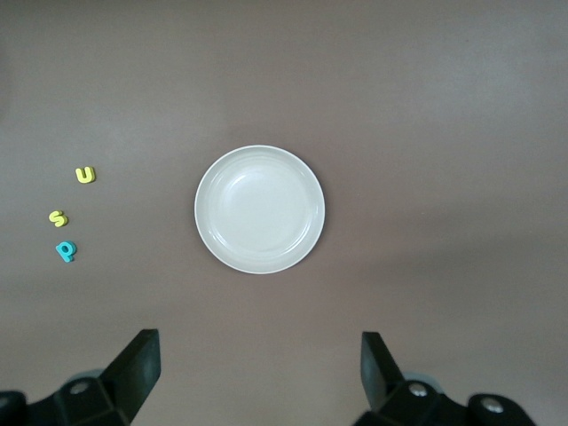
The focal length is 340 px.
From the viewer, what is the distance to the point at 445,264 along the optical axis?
0.562 meters

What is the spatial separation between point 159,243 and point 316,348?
1.040ft

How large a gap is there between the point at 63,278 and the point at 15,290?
86mm

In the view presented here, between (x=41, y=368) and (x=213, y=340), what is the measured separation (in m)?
0.309

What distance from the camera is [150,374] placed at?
0.460 ft

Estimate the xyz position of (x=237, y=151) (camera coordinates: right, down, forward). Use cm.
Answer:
(-7.3, -9.4, 51.3)

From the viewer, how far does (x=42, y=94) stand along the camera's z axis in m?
0.523

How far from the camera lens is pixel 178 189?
54.5 cm

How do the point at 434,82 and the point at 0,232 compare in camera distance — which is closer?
the point at 434,82

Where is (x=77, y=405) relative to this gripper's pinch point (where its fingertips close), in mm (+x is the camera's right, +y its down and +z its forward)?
(-49, -5, -66)

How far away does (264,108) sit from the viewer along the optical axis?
526 mm

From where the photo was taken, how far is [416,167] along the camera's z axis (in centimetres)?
53.9

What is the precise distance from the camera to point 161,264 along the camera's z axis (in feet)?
1.851

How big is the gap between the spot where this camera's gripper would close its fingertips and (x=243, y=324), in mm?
439

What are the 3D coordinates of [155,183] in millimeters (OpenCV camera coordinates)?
(-207, -49, 544)

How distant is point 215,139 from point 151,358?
17.04 inches

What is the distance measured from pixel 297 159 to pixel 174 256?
0.840 feet

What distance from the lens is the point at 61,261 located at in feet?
1.849

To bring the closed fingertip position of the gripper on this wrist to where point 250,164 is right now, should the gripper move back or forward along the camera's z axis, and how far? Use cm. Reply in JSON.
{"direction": "forward", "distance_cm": 36.9}

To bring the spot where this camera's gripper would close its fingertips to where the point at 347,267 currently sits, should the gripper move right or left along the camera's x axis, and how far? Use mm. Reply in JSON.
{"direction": "right", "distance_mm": 111}

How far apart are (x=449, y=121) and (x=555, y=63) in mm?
176

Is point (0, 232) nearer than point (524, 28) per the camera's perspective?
No

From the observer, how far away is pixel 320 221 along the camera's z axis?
53.3 cm

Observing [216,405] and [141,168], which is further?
[216,405]

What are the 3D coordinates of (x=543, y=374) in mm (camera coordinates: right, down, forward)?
(447, 277, 591)
